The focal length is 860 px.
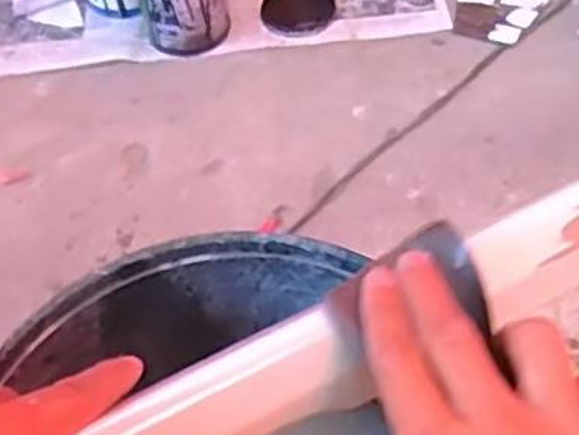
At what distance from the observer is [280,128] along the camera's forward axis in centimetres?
97.3

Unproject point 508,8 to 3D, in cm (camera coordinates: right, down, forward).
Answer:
(27.1, -25.9, 105.5)

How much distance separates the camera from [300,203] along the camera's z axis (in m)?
0.918

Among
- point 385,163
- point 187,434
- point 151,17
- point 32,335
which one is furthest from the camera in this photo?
point 151,17

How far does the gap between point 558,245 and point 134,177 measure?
2.116ft

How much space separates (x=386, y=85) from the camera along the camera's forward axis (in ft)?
3.292

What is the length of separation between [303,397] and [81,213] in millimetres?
634

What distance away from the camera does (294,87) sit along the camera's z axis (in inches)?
39.50

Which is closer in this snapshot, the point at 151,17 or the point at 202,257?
the point at 202,257

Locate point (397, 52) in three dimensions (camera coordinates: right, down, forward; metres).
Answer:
(0.131, -0.200, 1.037)

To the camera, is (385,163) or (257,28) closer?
(385,163)

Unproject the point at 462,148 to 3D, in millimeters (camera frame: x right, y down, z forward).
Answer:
(187, -74, 919)

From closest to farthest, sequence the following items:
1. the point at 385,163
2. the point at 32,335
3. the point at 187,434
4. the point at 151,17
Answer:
the point at 187,434, the point at 32,335, the point at 385,163, the point at 151,17

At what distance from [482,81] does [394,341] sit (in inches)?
28.50

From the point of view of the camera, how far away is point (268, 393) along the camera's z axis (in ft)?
1.104

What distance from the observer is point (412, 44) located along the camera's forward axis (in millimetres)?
1042

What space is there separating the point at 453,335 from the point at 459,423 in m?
0.036

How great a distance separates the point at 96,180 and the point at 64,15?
288 mm

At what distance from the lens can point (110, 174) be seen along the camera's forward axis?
3.167 ft

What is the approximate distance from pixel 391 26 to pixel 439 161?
0.775 feet

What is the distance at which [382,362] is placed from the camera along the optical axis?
0.317 metres

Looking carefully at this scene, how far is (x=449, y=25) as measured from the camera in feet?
3.457

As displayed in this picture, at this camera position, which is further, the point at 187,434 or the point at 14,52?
the point at 14,52
